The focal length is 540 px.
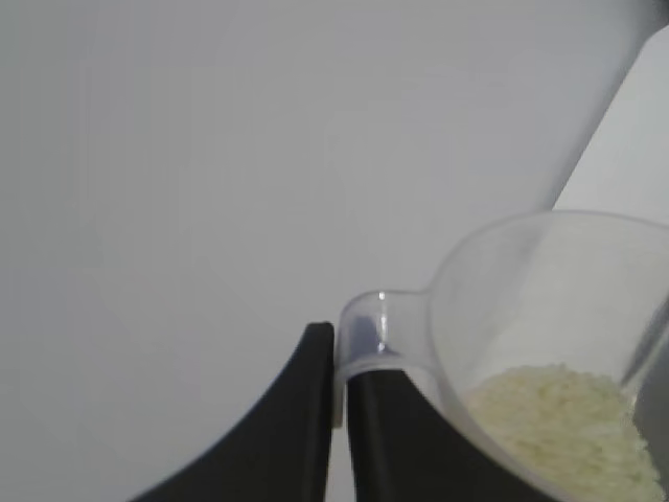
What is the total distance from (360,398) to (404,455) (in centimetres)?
1.9

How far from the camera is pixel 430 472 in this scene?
67mm

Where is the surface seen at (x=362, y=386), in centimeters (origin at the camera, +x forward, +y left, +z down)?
(9.2, -0.4, 2.6)

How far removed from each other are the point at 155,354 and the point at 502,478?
39.2 cm

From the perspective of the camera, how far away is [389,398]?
87 millimetres

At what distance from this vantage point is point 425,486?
0.06 meters

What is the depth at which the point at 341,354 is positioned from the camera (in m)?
0.11

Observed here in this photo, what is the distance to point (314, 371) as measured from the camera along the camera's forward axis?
96 millimetres

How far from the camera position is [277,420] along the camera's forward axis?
80 millimetres

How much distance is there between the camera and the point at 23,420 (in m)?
0.39

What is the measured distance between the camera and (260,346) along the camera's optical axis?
16.79 inches

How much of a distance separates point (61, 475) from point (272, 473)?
40.1 cm

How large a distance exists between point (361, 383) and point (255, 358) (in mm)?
345

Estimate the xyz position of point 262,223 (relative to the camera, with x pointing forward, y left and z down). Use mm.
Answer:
(453, 66, -11)

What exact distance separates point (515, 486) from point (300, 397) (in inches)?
1.41

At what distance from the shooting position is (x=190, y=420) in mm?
407

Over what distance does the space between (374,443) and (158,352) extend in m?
0.38

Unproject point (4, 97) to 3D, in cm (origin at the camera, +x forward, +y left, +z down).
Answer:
(42.5, 26.3, -10.9)
